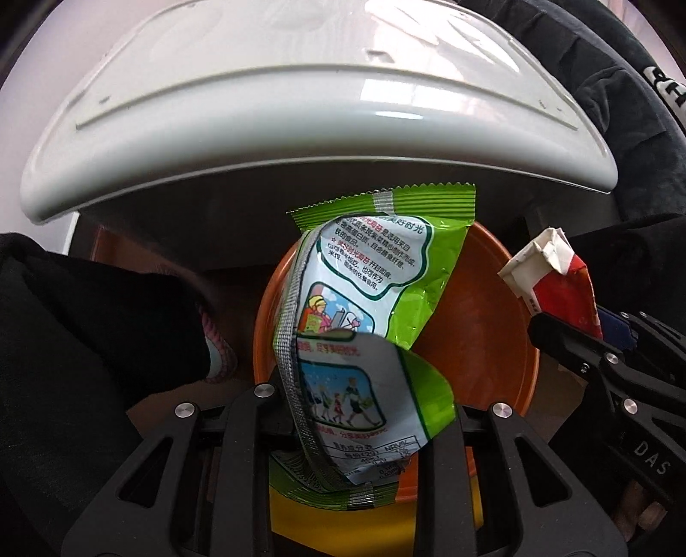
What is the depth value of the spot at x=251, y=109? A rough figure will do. 10 centimetres
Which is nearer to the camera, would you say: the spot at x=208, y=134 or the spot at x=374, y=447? the spot at x=374, y=447
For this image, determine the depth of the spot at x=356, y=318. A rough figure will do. 8 centimetres
